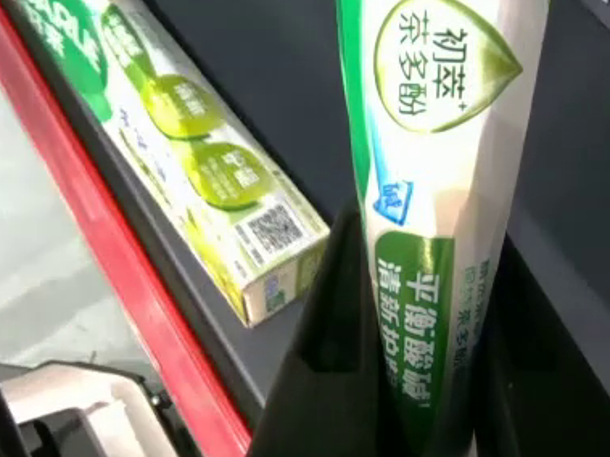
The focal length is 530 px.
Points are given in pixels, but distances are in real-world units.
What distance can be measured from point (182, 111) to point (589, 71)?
0.23 metres

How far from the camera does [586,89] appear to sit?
284 mm

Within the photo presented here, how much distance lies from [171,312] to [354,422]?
18.1 cm

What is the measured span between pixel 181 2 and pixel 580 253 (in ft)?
0.84

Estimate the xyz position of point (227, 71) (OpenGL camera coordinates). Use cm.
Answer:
(-4.0, 8.3, -28.5)

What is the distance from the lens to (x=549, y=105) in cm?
27.9

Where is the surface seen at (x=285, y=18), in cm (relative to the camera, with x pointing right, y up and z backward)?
(-1.0, 11.8, -30.0)

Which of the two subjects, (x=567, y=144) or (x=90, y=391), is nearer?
(x=567, y=144)

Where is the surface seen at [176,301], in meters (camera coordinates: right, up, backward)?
(-0.056, -0.033, -0.244)

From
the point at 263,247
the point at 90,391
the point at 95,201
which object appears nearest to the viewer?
the point at 263,247

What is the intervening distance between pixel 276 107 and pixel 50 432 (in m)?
0.85

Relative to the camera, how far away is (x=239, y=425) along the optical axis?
8.60 inches

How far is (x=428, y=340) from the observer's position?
2.77 inches

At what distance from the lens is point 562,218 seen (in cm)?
25.3

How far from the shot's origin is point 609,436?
63 mm

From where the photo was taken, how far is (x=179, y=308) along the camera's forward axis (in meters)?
0.24

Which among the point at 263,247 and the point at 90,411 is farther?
the point at 90,411

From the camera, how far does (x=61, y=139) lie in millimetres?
276

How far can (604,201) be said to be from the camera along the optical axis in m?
0.26

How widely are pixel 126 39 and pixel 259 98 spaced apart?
77mm

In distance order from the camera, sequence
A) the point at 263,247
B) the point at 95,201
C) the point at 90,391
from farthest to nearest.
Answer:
the point at 90,391 → the point at 95,201 → the point at 263,247

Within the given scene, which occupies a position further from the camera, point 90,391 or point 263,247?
point 90,391

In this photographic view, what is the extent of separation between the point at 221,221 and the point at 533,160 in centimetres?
17.0
